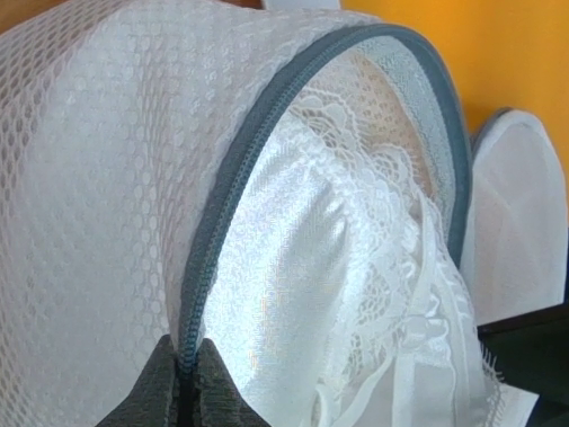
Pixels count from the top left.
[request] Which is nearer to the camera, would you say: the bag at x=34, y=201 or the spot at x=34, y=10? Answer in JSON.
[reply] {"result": "bag at x=34, y=201"}
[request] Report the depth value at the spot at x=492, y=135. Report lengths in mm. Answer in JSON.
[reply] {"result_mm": 342}
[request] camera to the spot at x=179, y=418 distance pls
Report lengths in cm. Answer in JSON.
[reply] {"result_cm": 10.2}
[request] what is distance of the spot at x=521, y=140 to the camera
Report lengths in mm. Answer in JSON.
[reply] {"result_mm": 353}
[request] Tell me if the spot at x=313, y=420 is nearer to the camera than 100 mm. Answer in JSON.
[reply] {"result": false}
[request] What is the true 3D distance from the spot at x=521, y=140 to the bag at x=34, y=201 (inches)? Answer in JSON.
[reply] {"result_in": 10.1}
